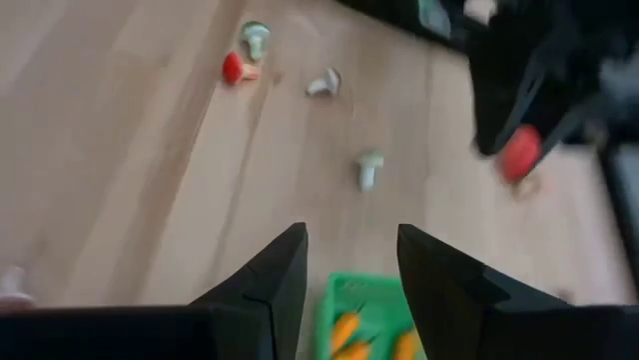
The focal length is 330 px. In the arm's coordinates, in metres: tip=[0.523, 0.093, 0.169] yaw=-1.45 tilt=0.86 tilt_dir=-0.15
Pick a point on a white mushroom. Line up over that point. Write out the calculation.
White mushroom: pixel (324, 85)
Where the gripper would land: (269, 297)
Offset right in the picture ≈ 0.037 m
Offset up in the picture ≈ 0.208 m
Picture right, in the arm's axes = (cos(yaw), sin(yaw)) = (cos(-1.45), sin(-1.45)) = (0.121, -0.993)
Picture up, in the arm's axes = (-sin(yaw), cos(yaw)) = (0.993, 0.121)
Move = offset right * picture right + offset up * picture up = 0.037 * (0.121, -0.993) + 0.208 * (0.993, 0.121) = (0.211, -0.012) m
Target = tip + move = (0.523, 0.093) + (0.211, -0.012) = (0.734, 0.081) m
Length of the move = sqrt(0.211^2 + (-0.012)^2) = 0.211 m
Lined up to begin with (within 0.02 m)? 0.211 >= 0.02, so no
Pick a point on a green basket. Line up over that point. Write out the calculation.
Green basket: pixel (369, 294)
Where the gripper would land: (269, 297)
Offset right in the picture ≈ 0.075 m
Offset up in the picture ≈ 0.003 m
Picture right, in the arm's axes = (cos(yaw), sin(yaw)) = (cos(-1.45), sin(-1.45)) = (0.121, -0.993)
Picture up, in the arm's axes = (-sin(yaw), cos(yaw)) = (0.993, 0.121)
Move = offset right * picture right + offset up * picture up = 0.075 * (0.121, -0.993) + 0.003 * (0.993, 0.121) = (0.012, -0.074) m
Target = tip + move = (0.523, 0.093) + (0.012, -0.074) = (0.535, 0.019) m
Length of the move = sqrt(0.012^2 + (-0.074)^2) = 0.075 m
Lined up to begin with (within 0.02 m)? 0.075 >= 0.02, so no
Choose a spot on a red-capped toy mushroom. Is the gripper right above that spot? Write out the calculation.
Red-capped toy mushroom: pixel (238, 71)
Where the gripper would land: (269, 297)
Offset right in the picture ≈ -0.049 m
Offset up in the picture ≈ 0.192 m
Picture right, in the arm's axes = (cos(yaw), sin(yaw)) = (cos(-1.45), sin(-1.45)) = (0.121, -0.993)
Picture up, in the arm's axes = (-sin(yaw), cos(yaw)) = (0.993, 0.121)
Move = offset right * picture right + offset up * picture up = -0.049 * (0.121, -0.993) + 0.192 * (0.993, 0.121) = (0.185, 0.072) m
Target = tip + move = (0.523, 0.093) + (0.185, 0.072) = (0.708, 0.165) m
Length of the move = sqrt(0.185^2 + 0.072^2) = 0.199 m
Lined up (within 0.02 m)? 0.199 >= 0.02, so no
